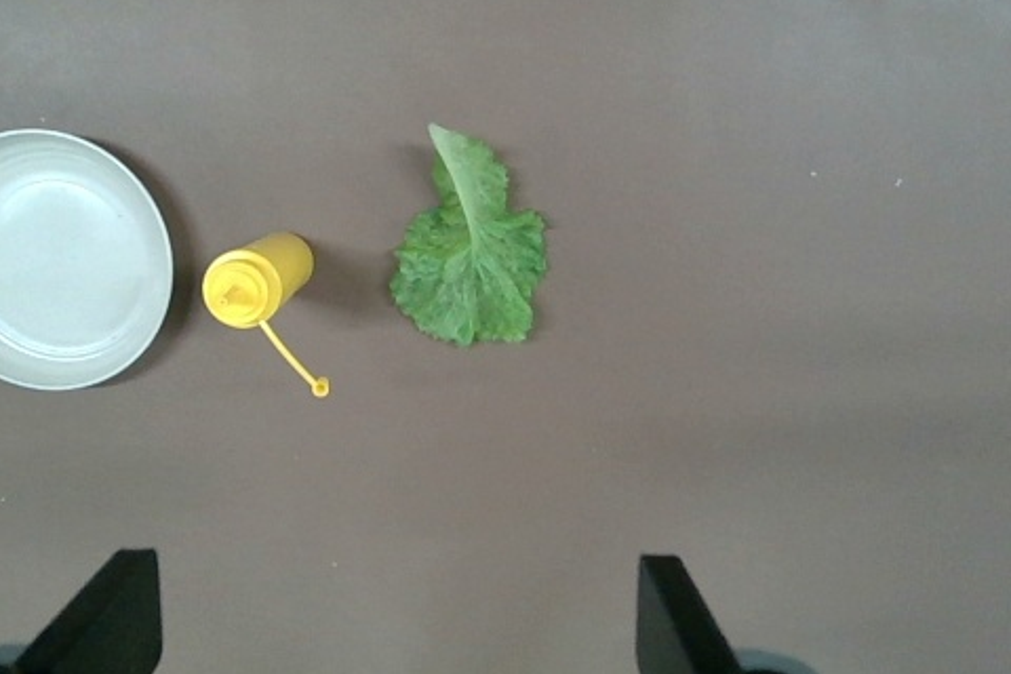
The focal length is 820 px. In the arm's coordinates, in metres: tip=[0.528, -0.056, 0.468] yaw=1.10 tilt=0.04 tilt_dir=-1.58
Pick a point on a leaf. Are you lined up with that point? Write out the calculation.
Leaf: pixel (470, 253)
Going straight down, the gripper lands at: (459, 277)
Error right in the picture ≈ 0.009 m
Error up in the picture ≈ 0.018 m
Picture right, in the arm's axes = (cos(yaw), sin(yaw)) = (cos(1.10), sin(1.10)) = (0.454, 0.891)
Picture up, in the arm's axes = (-sin(yaw), cos(yaw)) = (-0.891, 0.454)
Move = error right × picture right + error up × picture up = 0.009 × (0.454, 0.891) + 0.018 × (-0.891, 0.454) = (-0.012, 0.016) m
New position = tip + move = (0.528, -0.056) + (-0.012, 0.016) = (0.516, -0.040) m
Distance to move = √((-0.012)² + 0.016²) = 0.02000 m
Lined up (within 0.02 m)? 0.02000 ≥ 0.02, so no
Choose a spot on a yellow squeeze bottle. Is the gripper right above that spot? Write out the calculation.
Yellow squeeze bottle: pixel (251, 279)
Going straight down, the gripper lands at: (459, 277)
Error right in the picture ≈ -0.120 m
Error up in the picture ≈ 0.017 m
Picture right, in the arm's axes = (cos(yaw), sin(yaw)) = (cos(1.10), sin(1.10)) = (0.454, 0.891)
Picture up, in the arm's axes = (-sin(yaw), cos(yaw)) = (-0.891, 0.454)
Move = error right × picture right + error up × picture up = -0.120 × (0.454, 0.891) + 0.017 × (-0.891, 0.454) = (-0.070, -0.099) m
New position = tip + move = (0.528, -0.056) + (-0.070, -0.099) = (0.458, -0.155) m
Distance to move = √((-0.070)² + (-0.099)²) = 0.121 m
Lined up (within 0.02 m)? 0.121 ≥ 0.02, so no
